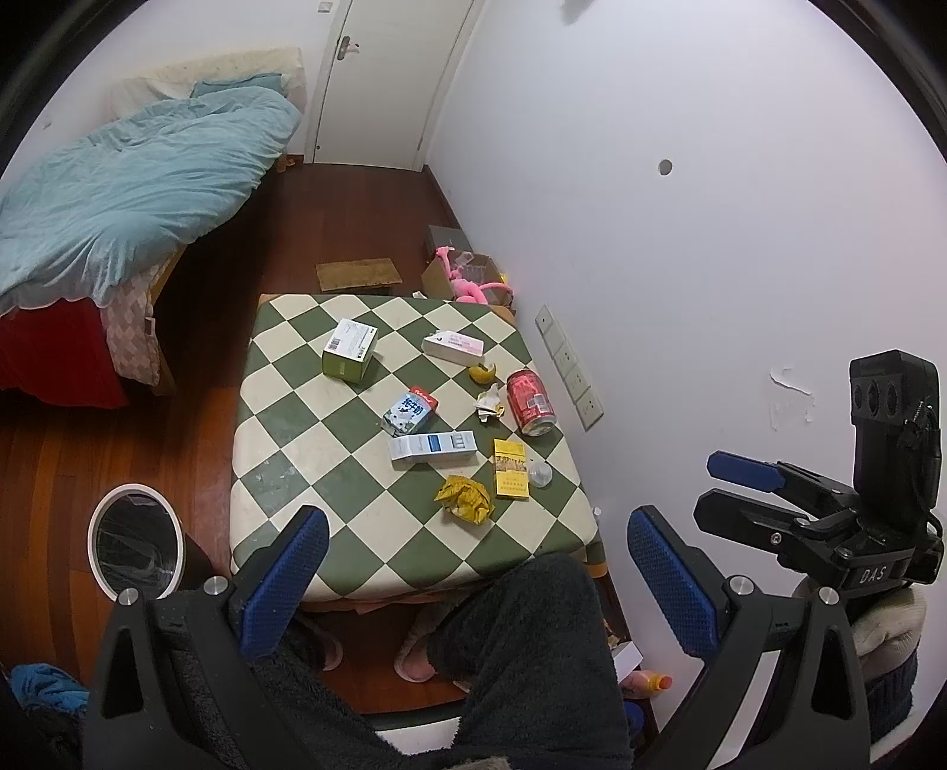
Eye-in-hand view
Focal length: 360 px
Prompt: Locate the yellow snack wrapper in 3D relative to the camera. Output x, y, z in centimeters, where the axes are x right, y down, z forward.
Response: (-2.1, 12.7, 48.3)

